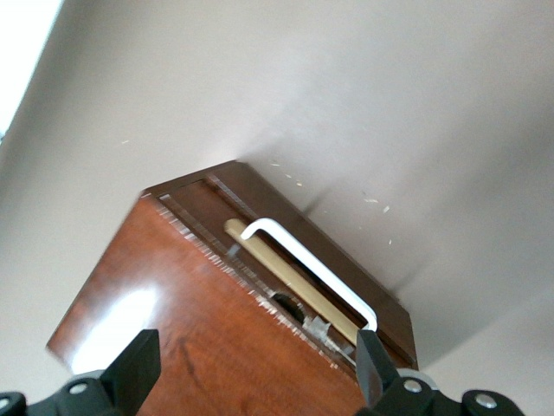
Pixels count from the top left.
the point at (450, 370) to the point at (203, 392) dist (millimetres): 362
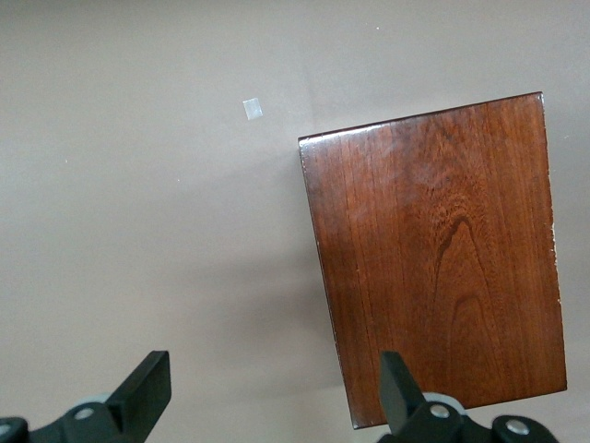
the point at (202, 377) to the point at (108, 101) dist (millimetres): 485
